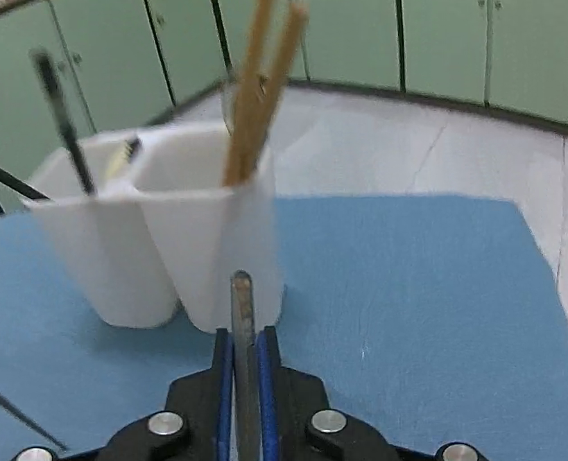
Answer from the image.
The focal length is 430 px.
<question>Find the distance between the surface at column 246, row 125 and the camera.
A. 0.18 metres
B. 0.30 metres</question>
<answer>A</answer>
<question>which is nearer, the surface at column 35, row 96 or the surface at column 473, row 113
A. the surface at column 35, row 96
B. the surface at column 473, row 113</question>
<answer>A</answer>
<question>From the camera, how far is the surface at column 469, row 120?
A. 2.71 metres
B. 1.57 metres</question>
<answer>B</answer>
